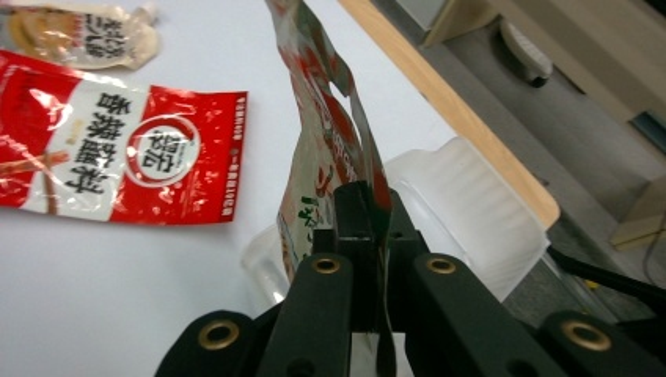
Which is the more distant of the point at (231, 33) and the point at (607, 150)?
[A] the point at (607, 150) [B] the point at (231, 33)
[A] the point at (607, 150)
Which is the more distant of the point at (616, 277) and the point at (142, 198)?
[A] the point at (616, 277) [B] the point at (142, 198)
[A] the point at (616, 277)
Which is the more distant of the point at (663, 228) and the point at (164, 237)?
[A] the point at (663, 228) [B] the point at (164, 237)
[A] the point at (663, 228)
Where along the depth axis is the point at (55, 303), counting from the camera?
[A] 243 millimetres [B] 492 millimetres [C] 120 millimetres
[A] 243 millimetres
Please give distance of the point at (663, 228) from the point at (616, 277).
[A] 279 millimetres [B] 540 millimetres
[A] 279 millimetres
